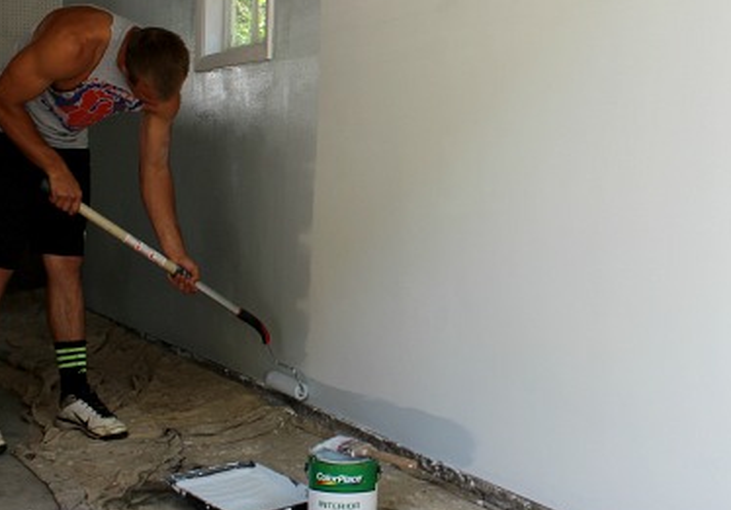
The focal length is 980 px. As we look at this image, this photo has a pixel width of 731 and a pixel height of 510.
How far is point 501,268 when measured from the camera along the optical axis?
2.31m

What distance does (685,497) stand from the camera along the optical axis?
1862 mm

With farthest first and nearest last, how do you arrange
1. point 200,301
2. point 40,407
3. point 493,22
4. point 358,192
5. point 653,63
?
point 200,301 > point 40,407 > point 358,192 > point 493,22 > point 653,63

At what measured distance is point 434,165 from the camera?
2.52 metres

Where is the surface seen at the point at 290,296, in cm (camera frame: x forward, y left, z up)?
(328, 25, -13)

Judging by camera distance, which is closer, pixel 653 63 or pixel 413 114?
pixel 653 63

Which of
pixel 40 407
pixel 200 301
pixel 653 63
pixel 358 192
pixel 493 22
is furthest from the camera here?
pixel 200 301

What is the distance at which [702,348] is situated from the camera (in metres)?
1.80

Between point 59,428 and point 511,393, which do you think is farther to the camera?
point 59,428

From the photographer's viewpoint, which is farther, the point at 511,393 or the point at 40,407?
the point at 40,407

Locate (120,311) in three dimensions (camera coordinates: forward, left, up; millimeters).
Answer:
(4974, 1205, -275)

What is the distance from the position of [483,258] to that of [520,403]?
35 centimetres

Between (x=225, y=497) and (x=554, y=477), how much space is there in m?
0.78

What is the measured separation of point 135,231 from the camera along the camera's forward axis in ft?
15.3

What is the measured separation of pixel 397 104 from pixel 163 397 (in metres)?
1.46

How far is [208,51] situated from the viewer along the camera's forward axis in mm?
3963

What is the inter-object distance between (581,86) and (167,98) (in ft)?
4.21

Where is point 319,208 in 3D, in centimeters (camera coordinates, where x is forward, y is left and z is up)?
(309, 14, 15)

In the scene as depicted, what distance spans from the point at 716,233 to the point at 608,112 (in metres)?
0.36

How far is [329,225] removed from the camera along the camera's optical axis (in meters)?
3.03

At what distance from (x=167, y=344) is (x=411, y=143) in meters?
2.09

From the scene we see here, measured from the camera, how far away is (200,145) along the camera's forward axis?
396 centimetres

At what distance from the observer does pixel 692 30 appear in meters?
1.78
